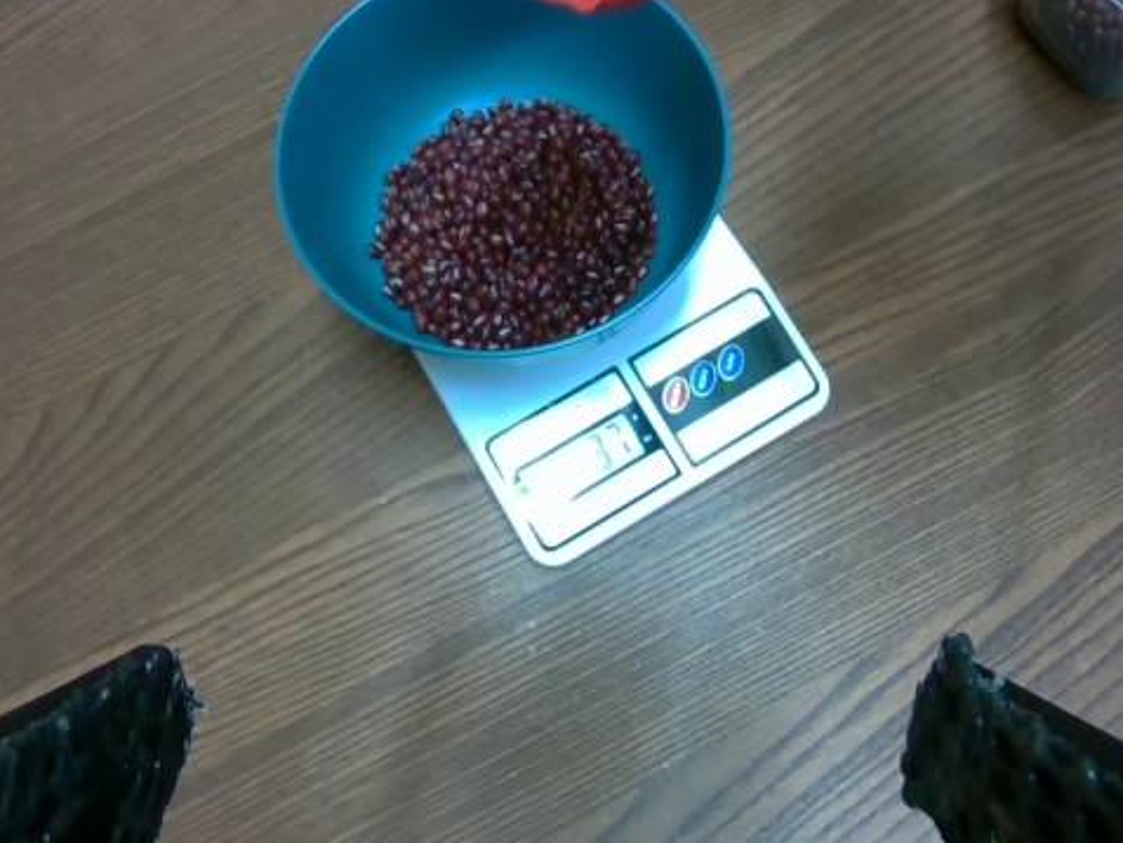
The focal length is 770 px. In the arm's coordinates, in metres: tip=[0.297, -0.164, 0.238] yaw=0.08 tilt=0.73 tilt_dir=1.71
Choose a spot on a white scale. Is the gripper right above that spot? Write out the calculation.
White scale: at (601, 427)
Spot straight below the gripper: (585, 654)
Gap right in the picture ≈ 0.007 m
Gap up in the picture ≈ 0.095 m
Picture right, in the arm's axes = (cos(yaw), sin(yaw)) = (cos(0.08), sin(0.08)) = (0.997, 0.080)
Picture up, in the arm's axes = (-sin(yaw), cos(yaw)) = (-0.080, 0.997)
Move = gap right × picture right + gap up × picture up = 0.007 × (0.997, 0.080) + 0.095 × (-0.080, 0.997) = (-0.001, 0.095) m
Goal = tip + move = (0.297, -0.164) + (-0.001, 0.095) = (0.296, -0.069) m
Distance to move = √((-0.001)² + 0.095²) = 0.095 m
Lined up (within 0.02 m)? 0.095 ≥ 0.02, so no
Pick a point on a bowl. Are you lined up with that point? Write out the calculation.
Bowl: at (424, 55)
Spot straight below the gripper: (585, 654)
Gap right in the picture ≈ -0.068 m
Gap up in the picture ≈ 0.245 m
Picture right, in the arm's axes = (cos(yaw), sin(yaw)) = (cos(0.08), sin(0.08)) = (0.997, 0.080)
Picture up, in the arm's axes = (-sin(yaw), cos(yaw)) = (-0.080, 0.997)
Move = gap right × picture right + gap up × picture up = -0.068 × (0.997, 0.080) + 0.245 × (-0.080, 0.997) = (-0.087, 0.239) m
Goal = tip + move = (0.297, -0.164) + (-0.087, 0.239) = (0.210, 0.075) m
Distance to move = √((-0.087)² + 0.239²) = 0.254 m
Lined up (within 0.02 m)? 0.254 ≥ 0.02, so no
